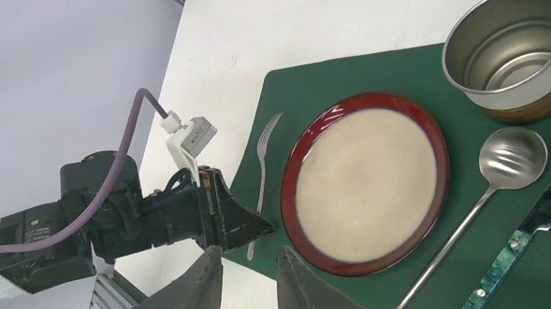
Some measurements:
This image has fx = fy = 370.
the green handle L/R of the gripper = Right.
left/right shift for the knife = Right 22.3 centimeters.
the spoon side-to-side offset relative to the gripper = Right 20.9 centimeters.
the plate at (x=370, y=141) left/right of gripper = Right.
camera range to the knife = 28.1 centimeters.
